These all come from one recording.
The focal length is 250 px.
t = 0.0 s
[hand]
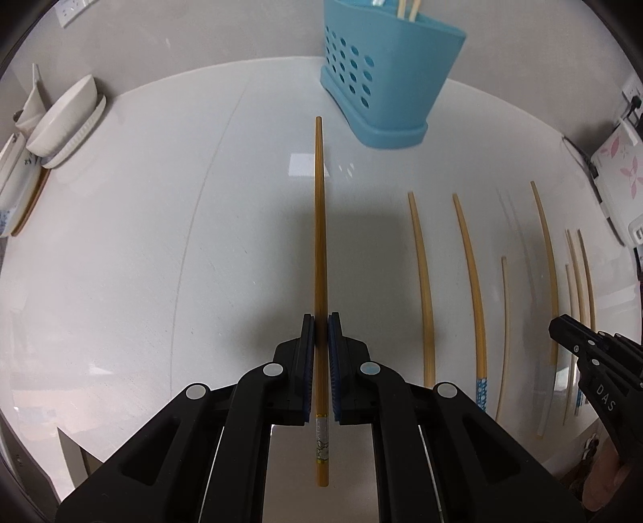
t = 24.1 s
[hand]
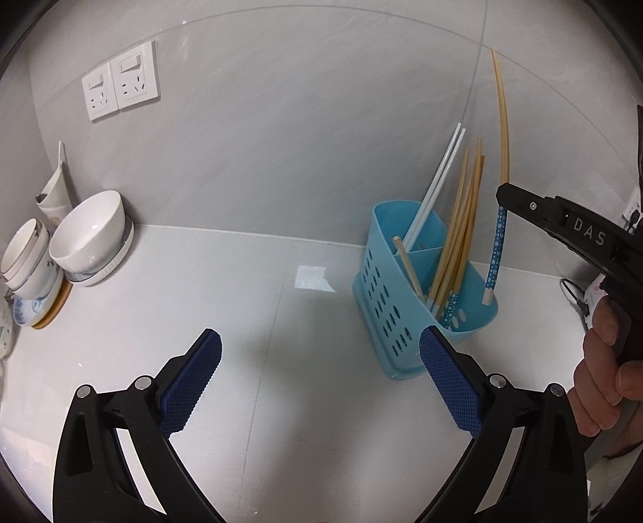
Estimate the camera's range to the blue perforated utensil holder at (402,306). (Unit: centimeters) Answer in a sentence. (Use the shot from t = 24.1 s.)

In camera coordinates, the blue perforated utensil holder at (402,306) has a depth of 20.7cm.

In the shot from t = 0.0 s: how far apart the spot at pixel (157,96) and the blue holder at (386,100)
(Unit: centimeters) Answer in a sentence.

Going straight from the spot at pixel (157,96) to the blue holder at (386,100) covers 36.2cm.

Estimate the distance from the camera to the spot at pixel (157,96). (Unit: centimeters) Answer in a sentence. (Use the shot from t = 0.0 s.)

Measured from the camera, the spot at pixel (157,96) is 27.1cm away.

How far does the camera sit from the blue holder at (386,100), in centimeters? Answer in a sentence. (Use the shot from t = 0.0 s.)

The picture puts the blue holder at (386,100) at a depth of 19.1cm.

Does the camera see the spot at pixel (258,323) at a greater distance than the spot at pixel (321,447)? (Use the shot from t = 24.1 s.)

Yep

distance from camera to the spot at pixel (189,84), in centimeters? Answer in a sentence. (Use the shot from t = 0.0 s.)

The picture puts the spot at pixel (189,84) at a depth of 27.6cm.

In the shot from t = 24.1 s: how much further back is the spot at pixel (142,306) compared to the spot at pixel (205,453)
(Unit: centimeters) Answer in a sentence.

The front-to-back separation from the spot at pixel (205,453) back to the spot at pixel (142,306) is 10.3cm.

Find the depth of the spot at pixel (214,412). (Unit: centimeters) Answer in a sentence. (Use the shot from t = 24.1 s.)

The camera is separated from the spot at pixel (214,412) by 21.9cm.

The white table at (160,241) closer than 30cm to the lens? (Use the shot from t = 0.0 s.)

Yep

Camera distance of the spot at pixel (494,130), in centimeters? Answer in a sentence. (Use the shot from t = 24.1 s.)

The spot at pixel (494,130) has a depth from the camera of 20.9cm.

